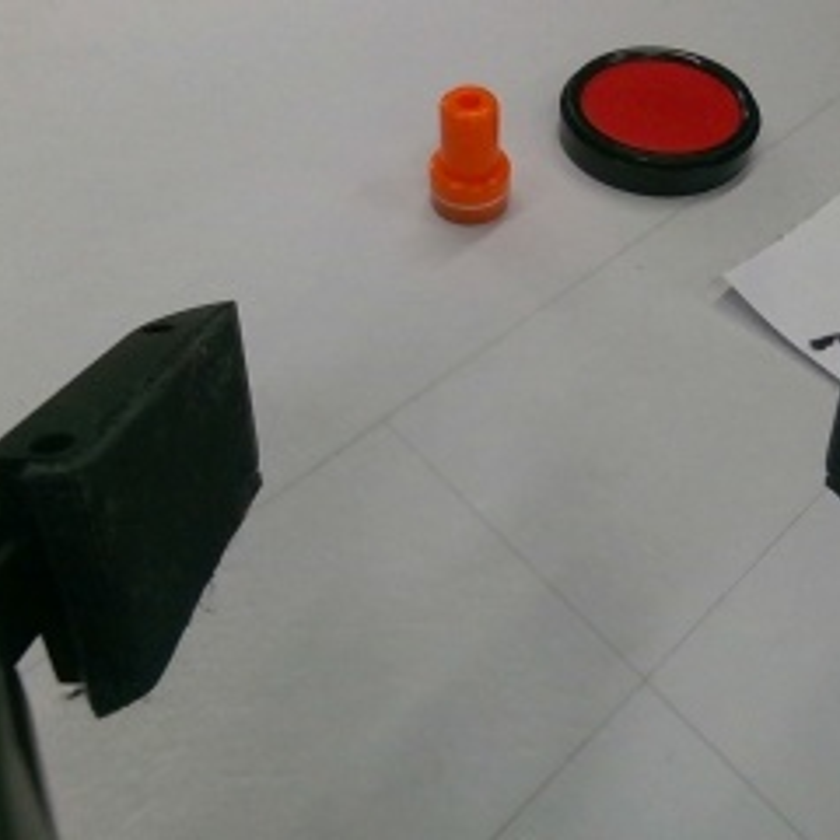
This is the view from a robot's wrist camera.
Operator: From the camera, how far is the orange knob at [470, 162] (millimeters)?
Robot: 230 mm
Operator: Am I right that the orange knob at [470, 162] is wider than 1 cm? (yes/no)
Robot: yes
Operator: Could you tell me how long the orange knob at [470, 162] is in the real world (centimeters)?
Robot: 3.9 cm
